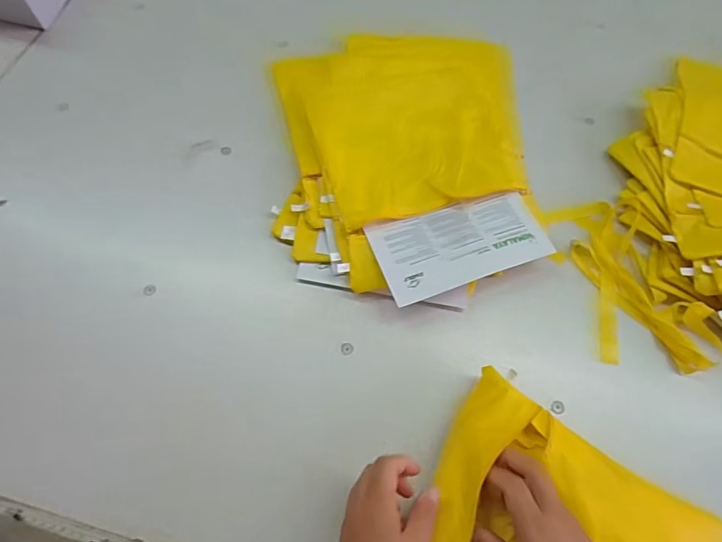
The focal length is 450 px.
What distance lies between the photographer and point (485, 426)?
16.80 inches

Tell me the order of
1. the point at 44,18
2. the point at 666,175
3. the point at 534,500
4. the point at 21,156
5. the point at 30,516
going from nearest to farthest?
the point at 534,500, the point at 30,516, the point at 666,175, the point at 21,156, the point at 44,18

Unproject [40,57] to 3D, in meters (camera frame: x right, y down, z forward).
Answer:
(-0.480, -0.322, 0.724)

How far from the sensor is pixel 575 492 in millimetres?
402

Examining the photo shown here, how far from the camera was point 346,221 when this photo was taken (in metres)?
0.562

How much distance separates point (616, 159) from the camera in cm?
63.0

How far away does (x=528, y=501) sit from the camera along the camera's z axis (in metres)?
0.361

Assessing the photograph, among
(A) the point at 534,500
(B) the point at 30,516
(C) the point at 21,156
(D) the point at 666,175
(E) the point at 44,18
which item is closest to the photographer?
(A) the point at 534,500

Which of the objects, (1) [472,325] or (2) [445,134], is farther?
(2) [445,134]

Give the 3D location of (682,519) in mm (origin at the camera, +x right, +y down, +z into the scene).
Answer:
(306, 235, 405)

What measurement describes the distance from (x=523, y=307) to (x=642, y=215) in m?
0.209

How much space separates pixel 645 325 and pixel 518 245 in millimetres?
186

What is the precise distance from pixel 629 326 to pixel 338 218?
0.383m

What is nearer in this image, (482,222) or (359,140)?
(482,222)

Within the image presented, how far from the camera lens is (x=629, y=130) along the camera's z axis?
2.107 ft

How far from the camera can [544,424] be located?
0.437m

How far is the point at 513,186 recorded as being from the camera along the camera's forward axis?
22.85 inches

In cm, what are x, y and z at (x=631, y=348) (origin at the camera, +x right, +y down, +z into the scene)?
(32.8, 9.4, 52.4)

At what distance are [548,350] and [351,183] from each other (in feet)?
1.047

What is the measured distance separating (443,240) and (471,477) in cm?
27.0

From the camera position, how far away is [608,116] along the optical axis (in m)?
0.658

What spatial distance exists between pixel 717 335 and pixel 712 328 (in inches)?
0.40

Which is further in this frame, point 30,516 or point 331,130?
point 331,130
